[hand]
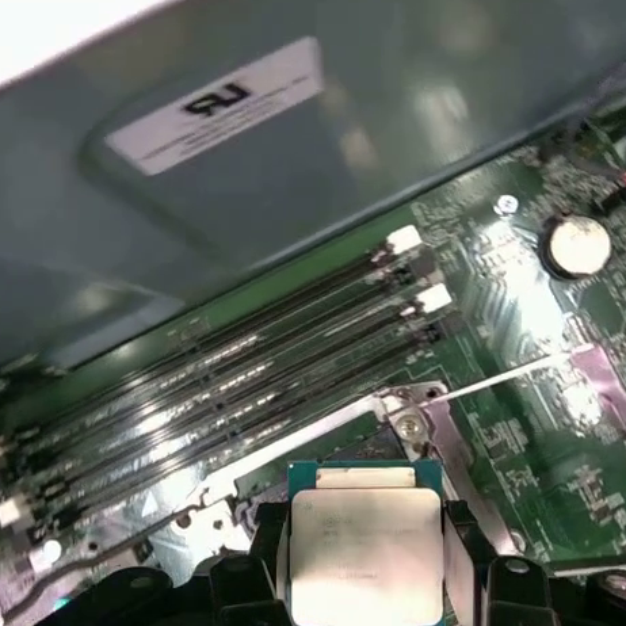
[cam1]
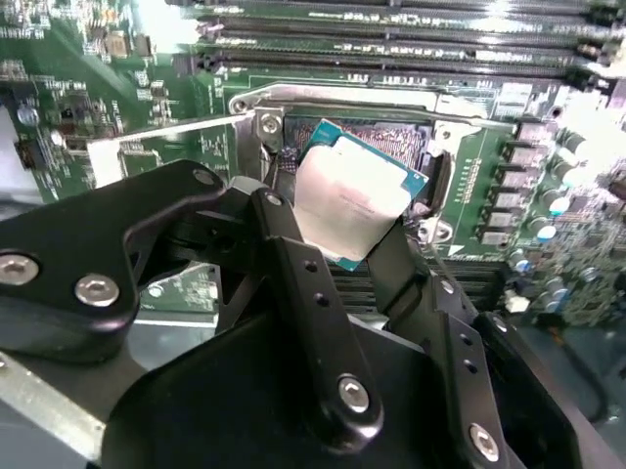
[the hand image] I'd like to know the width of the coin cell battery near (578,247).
2.4 cm.

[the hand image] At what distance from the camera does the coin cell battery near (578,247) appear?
17.8 cm.

